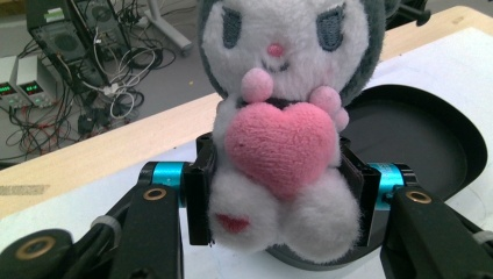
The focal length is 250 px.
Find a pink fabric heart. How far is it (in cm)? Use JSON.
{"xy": [279, 142], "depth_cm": 5.5}
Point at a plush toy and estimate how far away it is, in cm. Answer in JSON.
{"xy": [290, 50], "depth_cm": 6.1}
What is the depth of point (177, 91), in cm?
129.5
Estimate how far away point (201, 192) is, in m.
0.076
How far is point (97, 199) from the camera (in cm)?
27.2
